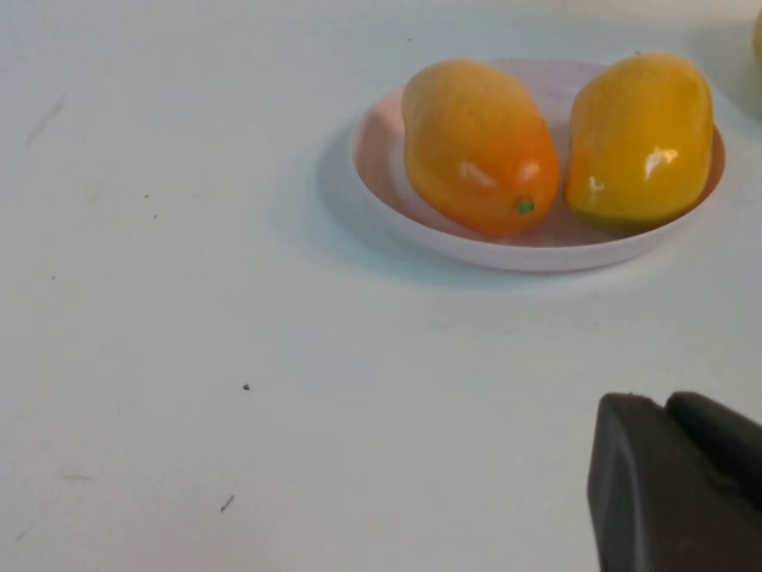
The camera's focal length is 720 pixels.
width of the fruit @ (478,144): 7 centimeters
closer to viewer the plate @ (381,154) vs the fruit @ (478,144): the fruit
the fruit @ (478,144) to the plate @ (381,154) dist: 9 centimeters
